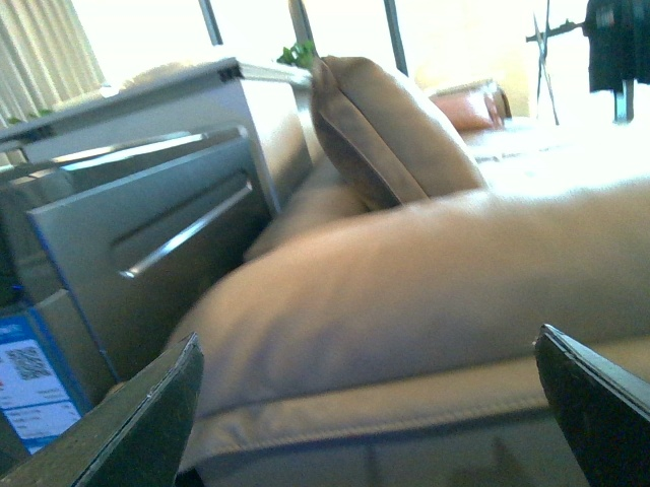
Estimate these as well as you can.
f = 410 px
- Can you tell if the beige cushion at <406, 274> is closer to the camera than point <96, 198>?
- Yes.
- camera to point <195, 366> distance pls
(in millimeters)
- Approximately 95 millimeters.
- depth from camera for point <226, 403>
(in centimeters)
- Approximately 27.7 centimeters.
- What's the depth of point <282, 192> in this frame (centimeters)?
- Approximately 82.2 centimeters.
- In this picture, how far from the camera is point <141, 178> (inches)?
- Approximately 15.4 inches.
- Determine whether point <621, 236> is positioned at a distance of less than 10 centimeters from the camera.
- No.
